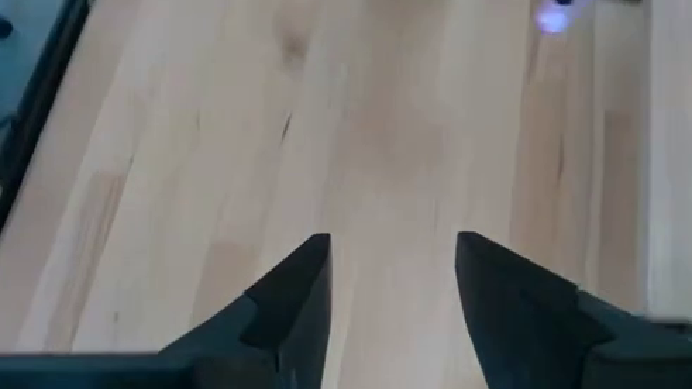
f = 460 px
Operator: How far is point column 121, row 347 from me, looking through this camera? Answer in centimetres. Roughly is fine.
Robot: About 41 centimetres
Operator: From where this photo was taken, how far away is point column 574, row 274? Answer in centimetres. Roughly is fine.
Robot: About 45 centimetres
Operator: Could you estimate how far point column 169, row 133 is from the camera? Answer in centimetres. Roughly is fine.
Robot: About 46 centimetres
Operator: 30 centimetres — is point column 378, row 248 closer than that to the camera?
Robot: No
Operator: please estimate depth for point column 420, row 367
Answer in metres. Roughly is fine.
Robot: About 0.42 metres
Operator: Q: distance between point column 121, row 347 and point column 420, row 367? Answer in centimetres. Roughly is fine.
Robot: About 27 centimetres
